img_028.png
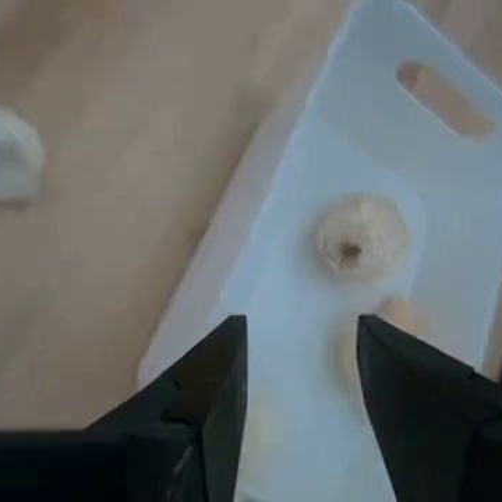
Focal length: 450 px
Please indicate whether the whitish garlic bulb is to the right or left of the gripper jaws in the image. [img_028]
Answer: Right
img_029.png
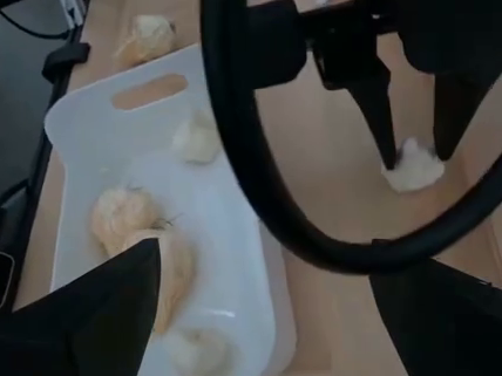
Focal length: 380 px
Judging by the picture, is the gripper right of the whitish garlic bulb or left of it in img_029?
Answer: Right
